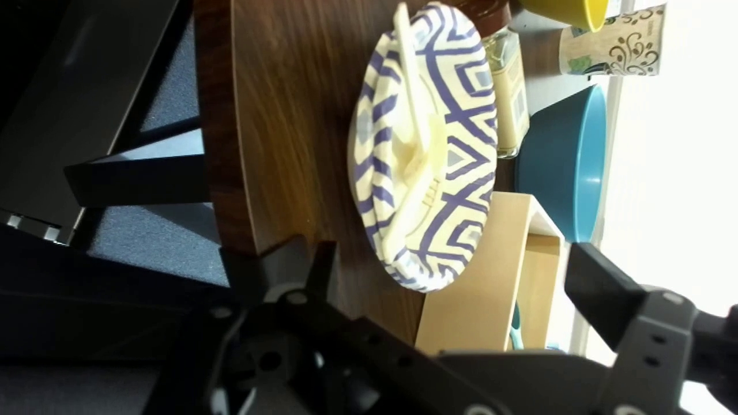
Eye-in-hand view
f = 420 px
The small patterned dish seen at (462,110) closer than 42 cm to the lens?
Yes.
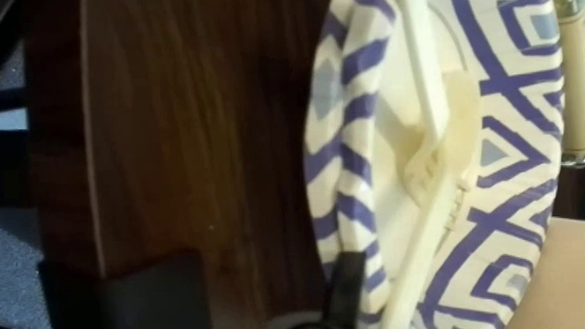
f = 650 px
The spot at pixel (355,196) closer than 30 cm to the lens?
Yes.
